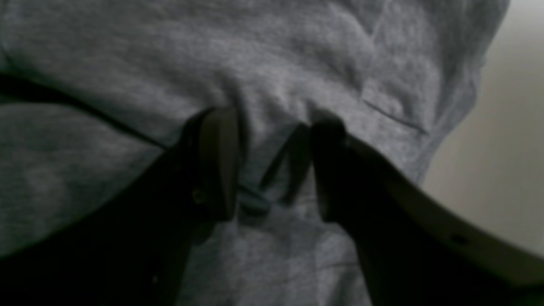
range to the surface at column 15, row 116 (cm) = 9
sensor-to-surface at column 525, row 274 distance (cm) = 4
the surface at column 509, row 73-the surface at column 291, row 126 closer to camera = surface at column 291, row 126
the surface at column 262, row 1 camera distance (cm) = 11
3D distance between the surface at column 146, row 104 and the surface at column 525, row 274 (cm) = 11
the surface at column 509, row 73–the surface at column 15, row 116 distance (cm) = 27
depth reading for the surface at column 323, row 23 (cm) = 12
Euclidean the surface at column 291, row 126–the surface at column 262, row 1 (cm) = 6
